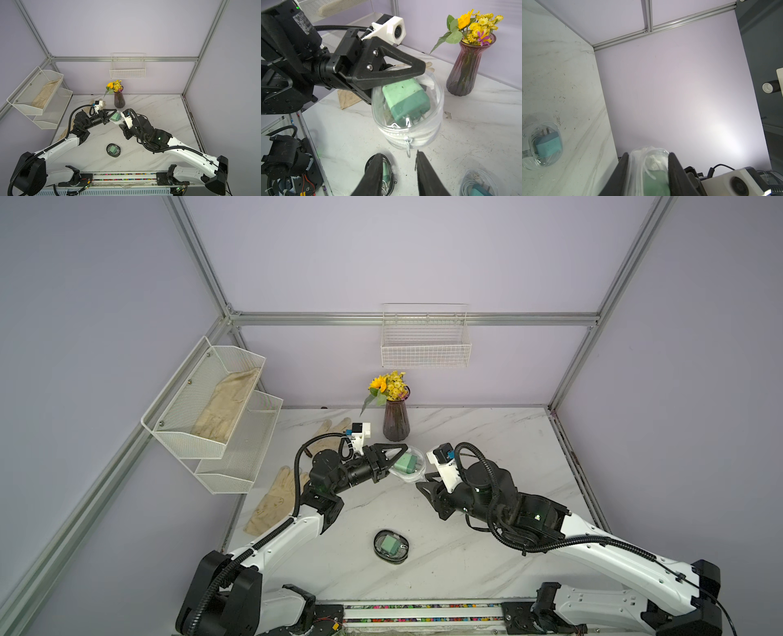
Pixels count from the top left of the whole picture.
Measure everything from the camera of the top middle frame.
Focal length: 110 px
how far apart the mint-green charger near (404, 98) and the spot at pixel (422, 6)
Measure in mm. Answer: 639 millimetres
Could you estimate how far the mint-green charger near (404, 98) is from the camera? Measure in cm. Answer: 11.4 centimetres
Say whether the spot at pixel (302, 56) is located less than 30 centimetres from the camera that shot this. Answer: yes
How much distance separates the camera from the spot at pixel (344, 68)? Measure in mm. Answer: 134 millimetres
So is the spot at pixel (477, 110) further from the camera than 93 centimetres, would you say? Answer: no
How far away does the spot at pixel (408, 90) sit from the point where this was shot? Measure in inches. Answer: 4.7 inches
